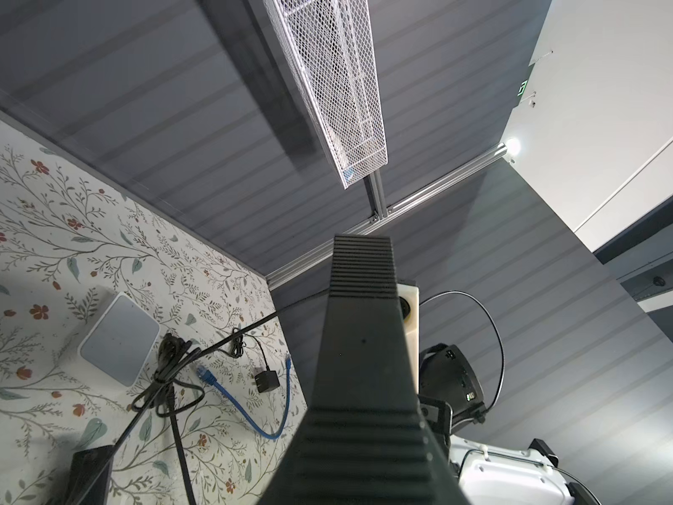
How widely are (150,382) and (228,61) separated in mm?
450

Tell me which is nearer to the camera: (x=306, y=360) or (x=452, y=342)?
(x=452, y=342)

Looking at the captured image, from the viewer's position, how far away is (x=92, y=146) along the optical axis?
0.490 m

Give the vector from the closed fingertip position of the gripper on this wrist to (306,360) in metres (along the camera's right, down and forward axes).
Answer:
(-0.099, 0.268, 0.813)

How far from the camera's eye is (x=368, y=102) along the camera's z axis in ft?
1.459

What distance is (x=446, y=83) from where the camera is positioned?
65.3cm

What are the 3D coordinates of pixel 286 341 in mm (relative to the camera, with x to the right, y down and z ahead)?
(-159, 274, 947)

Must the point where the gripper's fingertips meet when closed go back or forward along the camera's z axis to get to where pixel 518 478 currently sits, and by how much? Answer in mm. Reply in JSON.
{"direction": "forward", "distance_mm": 217}

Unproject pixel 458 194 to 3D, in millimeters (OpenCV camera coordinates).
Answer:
(435, -191, 970)

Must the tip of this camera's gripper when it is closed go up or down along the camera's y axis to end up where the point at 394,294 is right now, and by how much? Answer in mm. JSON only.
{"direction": "up", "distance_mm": 38}

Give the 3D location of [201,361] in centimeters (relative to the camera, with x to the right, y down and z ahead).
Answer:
(-22.1, 17.0, 49.2)

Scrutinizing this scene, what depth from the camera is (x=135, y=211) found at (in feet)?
1.733

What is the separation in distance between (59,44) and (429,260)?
0.881m

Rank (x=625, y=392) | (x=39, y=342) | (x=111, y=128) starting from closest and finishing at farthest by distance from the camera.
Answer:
1. (x=39, y=342)
2. (x=111, y=128)
3. (x=625, y=392)

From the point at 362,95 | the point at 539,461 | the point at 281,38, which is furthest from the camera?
the point at 362,95

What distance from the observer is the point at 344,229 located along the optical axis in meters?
0.995

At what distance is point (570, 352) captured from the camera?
715mm

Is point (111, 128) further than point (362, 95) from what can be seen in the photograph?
No

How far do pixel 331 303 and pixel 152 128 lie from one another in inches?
21.55

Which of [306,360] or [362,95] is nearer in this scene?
[362,95]

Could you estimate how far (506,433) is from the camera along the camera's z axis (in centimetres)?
69.8

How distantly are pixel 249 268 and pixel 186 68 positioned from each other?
1.729 ft

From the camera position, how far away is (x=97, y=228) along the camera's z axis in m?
0.433

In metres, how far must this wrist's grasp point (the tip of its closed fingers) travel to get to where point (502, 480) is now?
0.342

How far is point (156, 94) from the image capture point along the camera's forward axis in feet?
1.521

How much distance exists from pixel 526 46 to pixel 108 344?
0.971 meters
